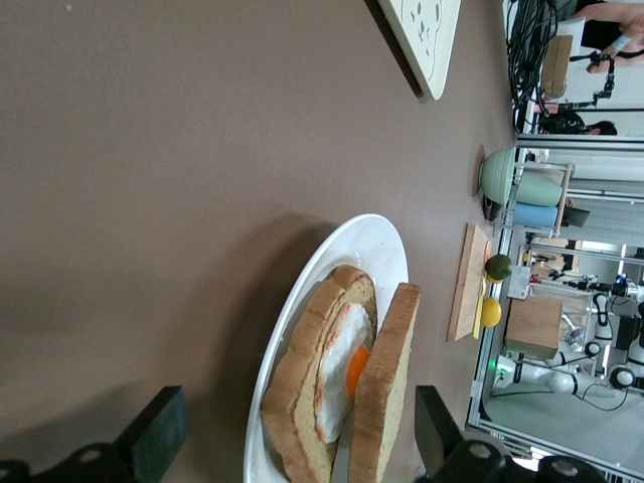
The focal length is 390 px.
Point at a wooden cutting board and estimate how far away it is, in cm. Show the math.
Location: (473, 257)
Edges: (459, 338), (478, 227)
Size in pixels = √((478 - 459)² + (338 - 227)²) = 113 px
Physical size ≈ 23.8 cm
Depth = focal length · physical size / size in pixels = 390 · 23.8 / 113 = 82.1 cm
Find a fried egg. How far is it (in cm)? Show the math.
Location: (352, 329)
Edges: (319, 435), (360, 305)
Size in pixels = √((360 - 319)² + (435 - 305)²) = 136 px
Physical size ≈ 8.7 cm
Depth = focal length · physical size / size in pixels = 390 · 8.7 / 136 = 24.9 cm
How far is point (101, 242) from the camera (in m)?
0.136
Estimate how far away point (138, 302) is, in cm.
15.4
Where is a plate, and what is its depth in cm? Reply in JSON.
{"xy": [367, 244], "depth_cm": 29.0}
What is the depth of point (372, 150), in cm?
32.9
